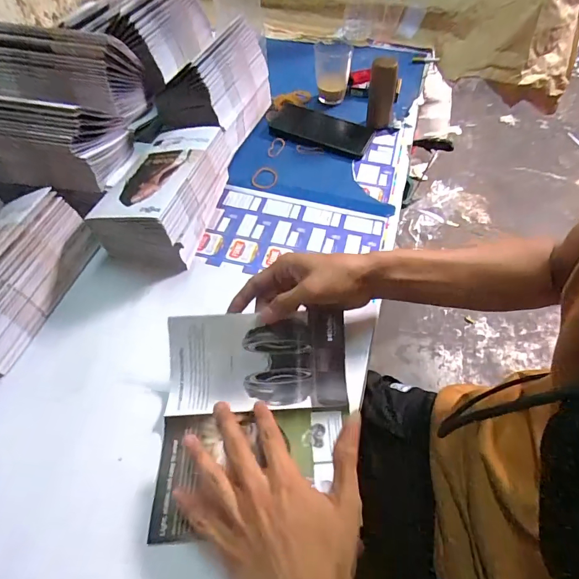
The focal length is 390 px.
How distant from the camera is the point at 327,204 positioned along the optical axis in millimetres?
553

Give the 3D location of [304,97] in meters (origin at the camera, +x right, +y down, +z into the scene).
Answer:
(0.029, -0.357, 0.704)

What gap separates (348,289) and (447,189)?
1495 mm

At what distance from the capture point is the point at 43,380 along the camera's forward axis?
440 millimetres

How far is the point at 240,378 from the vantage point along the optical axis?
1.322 feet

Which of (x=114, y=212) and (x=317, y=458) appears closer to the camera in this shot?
(x=317, y=458)

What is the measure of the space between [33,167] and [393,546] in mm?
618

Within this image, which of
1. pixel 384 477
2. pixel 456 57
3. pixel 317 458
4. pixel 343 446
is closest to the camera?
pixel 343 446

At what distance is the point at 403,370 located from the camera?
1.245m

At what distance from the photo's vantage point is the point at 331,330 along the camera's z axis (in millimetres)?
405

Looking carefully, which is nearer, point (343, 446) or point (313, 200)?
point (343, 446)

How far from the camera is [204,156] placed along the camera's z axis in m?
0.477

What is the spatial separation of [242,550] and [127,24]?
0.623 metres

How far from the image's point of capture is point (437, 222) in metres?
1.523

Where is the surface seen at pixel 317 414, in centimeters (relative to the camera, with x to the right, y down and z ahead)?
(2.8, 11.9, 38.5)

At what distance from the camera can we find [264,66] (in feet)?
2.093

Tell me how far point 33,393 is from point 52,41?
41.7cm

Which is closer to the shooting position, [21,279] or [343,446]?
[343,446]

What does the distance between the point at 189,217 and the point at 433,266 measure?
28.4 centimetres

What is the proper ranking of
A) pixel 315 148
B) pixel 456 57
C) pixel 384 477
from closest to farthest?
1. pixel 384 477
2. pixel 315 148
3. pixel 456 57

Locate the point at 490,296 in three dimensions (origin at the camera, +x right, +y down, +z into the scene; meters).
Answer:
(0.223, 0.007, 0.420)

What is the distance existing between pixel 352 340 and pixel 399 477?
0.700 ft

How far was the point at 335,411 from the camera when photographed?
385 millimetres
